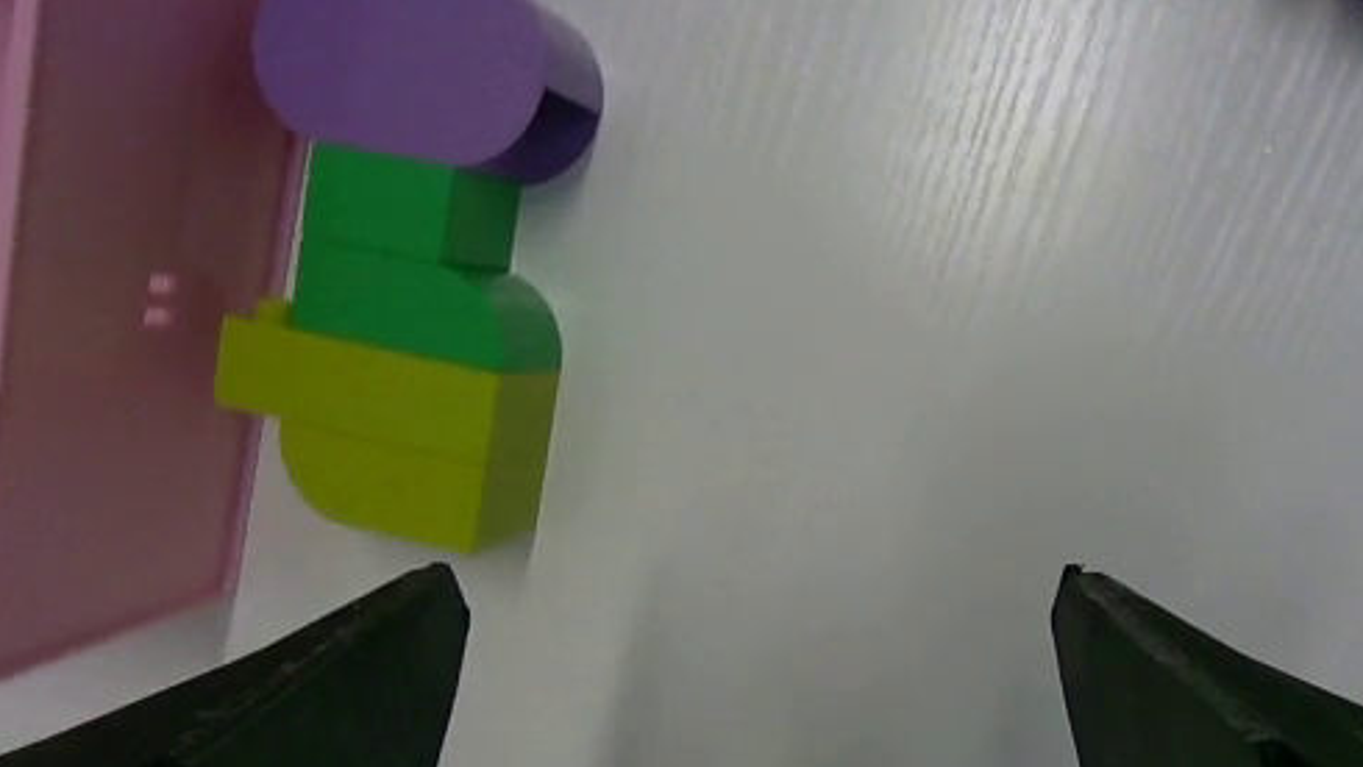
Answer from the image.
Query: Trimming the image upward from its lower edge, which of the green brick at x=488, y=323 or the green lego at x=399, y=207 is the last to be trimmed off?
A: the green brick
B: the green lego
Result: B
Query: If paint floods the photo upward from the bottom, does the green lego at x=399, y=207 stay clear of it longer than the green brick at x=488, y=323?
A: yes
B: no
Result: A
